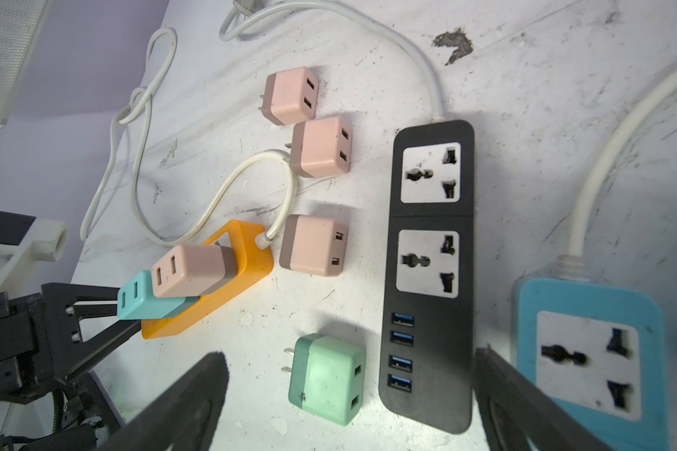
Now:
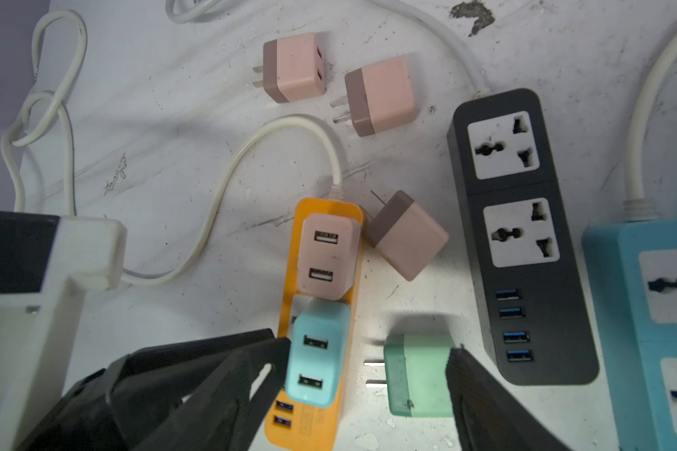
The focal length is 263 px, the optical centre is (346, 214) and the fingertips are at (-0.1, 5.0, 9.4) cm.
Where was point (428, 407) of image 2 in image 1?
[316, 405]
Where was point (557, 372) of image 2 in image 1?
[430, 411]
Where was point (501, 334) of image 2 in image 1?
[389, 356]
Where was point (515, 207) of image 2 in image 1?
[428, 236]
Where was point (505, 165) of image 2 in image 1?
[428, 193]
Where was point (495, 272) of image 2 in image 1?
[396, 295]
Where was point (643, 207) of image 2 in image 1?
[572, 266]
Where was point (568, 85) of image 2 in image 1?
[533, 122]
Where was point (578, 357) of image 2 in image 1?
[452, 402]
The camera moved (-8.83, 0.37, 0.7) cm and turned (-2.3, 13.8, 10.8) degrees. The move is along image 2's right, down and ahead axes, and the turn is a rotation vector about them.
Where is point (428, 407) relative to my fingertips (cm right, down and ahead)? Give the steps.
In image 1: (316, 405)
Lens distortion: small
Without the rotation = (316, 405) rotated by (2.3, -13.8, -10.8) degrees = (288, 405)
Shift in x = 288 - 428 = -140 px
Pixels from centre = 288 - 346 = -58 px
Depth = (focal length × move right - pixels from centre × move ahead) / shift = (263 × (-8.83) - (-58) × 0.7) / (-140) = (-2322.29 - (-40.6)) / (-140) = -2281.69 / (-140) = 16.3 cm
Right of the camera ≈ 5.1 cm
Down from the camera ≈ 11.2 cm
Offset = (right, down, depth) - fingertips = (5.1, 11.2, 16.3) - (-0.1, 5.0, 9.4) = (5.2, 6.2, 6.9) cm
Between the fingers? no
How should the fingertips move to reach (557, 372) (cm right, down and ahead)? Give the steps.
In image 1: (430, 411)
Lens distortion: small
Without the rotation = (430, 411) rotated by (2.3, -13.8, -10.8) degrees = (394, 372)
Shift in x = 394 - 557 = -163 px
Pixels from centre = 394 - 346 = 48 px
Depth = (focal length × move right - pixels from centre × move ahead) / shift = (263 × (-8.83) - 48 × 0.7) / (-163) = (-2322.29 - 33.6) / (-163) = -2355.89 / (-163) = 14.5 cm
Right of the camera ≈ 11.7 cm
Down from the camera ≈ 8.2 cm
Offset = (right, down, depth) - fingertips = (11.7, 8.2, 14.5) - (-0.1, 5.0, 9.4) = (11.8, 3.2, 5.1) cm
Between the fingers? no
